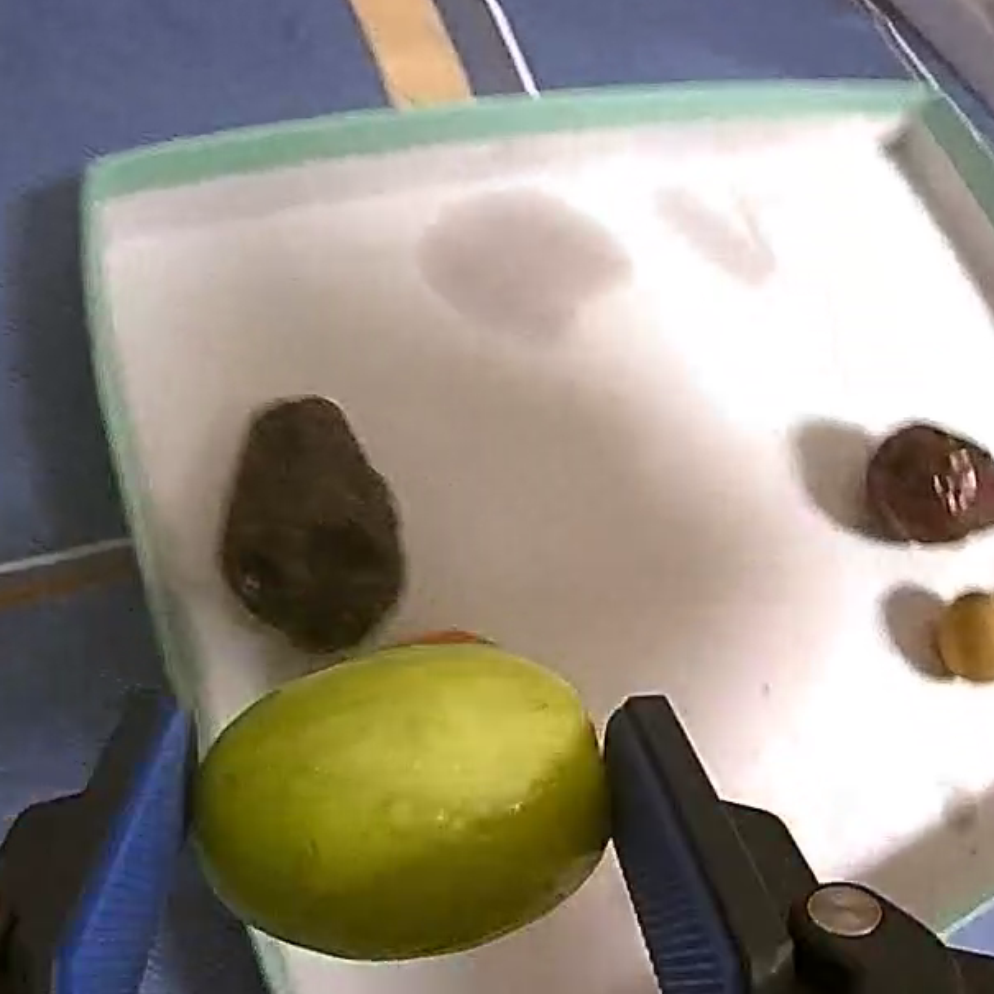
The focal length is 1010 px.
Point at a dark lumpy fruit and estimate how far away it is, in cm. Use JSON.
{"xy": [312, 524], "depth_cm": 19.1}
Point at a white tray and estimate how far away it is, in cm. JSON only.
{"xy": [810, 250], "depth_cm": 29.0}
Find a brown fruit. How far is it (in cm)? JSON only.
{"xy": [940, 485], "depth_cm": 22.6}
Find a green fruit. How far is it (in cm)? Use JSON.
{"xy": [401, 809], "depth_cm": 10.2}
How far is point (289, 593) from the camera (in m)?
0.18
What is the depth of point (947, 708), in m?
0.23
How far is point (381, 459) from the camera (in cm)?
23.3
